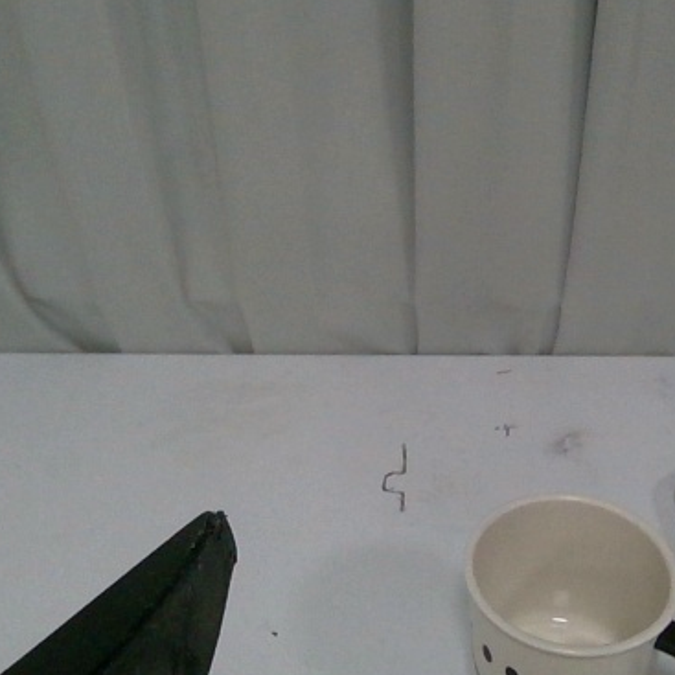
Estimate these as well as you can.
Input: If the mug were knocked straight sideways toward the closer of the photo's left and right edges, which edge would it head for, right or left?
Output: right
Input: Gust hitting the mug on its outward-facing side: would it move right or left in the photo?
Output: left
